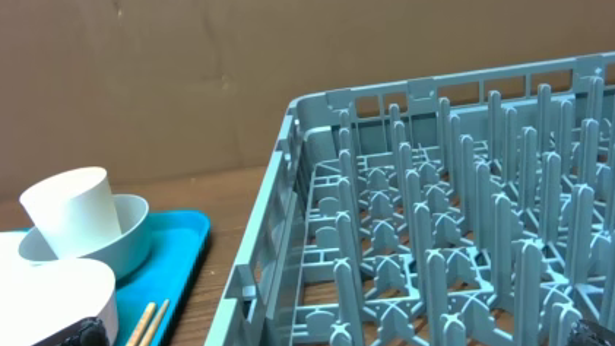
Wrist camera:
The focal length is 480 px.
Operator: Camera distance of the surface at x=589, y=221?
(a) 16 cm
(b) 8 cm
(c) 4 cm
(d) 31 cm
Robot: (d)
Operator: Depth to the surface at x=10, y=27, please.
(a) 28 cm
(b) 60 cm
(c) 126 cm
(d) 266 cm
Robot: (b)
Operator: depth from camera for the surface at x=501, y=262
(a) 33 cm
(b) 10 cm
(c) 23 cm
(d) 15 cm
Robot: (a)
